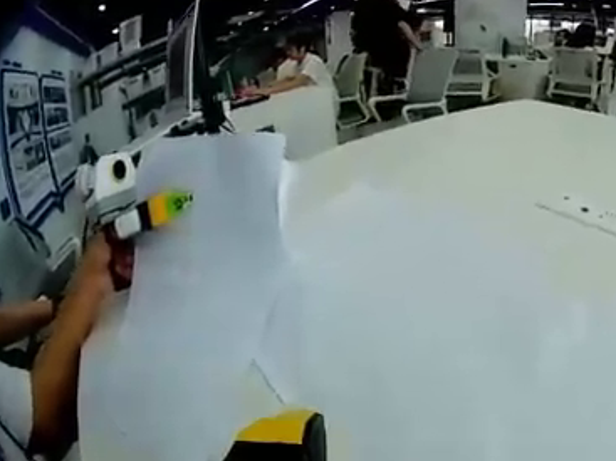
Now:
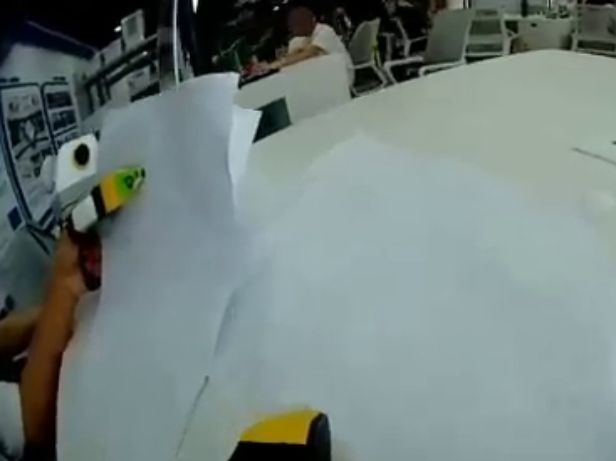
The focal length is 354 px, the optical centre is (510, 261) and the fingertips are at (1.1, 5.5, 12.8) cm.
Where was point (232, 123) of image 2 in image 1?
[281, 173]
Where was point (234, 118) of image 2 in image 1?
[283, 169]
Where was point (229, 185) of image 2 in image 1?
[276, 221]
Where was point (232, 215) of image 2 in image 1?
[276, 246]
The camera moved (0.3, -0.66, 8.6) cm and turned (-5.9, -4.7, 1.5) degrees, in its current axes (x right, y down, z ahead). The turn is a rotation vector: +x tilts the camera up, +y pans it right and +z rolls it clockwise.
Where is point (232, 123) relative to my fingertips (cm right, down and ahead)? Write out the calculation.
Same point in image 1: (281, 173)
Lens distortion: too large to triangulate
Depth ≈ 14.9 cm
Right of the camera ≈ -16.5 cm
Down from the camera ≈ -8.2 cm
Offset = (right, down, depth) − fingertips = (-16.5, -8.2, 14.9) − (1.1, 5.5, 12.8) = (-17.6, -13.7, 2.1) cm
Between the fingers? no
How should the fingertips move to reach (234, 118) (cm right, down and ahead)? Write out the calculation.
Same point in image 1: (283, 169)
Lens distortion: too large to triangulate
Depth ≈ 15.0 cm
Right of the camera ≈ -16.5 cm
Down from the camera ≈ -8.6 cm
Offset = (right, down, depth) − fingertips = (-16.5, -8.6, 15.0) − (1.1, 5.5, 12.8) = (-17.6, -14.1, 2.2) cm
Between the fingers? no
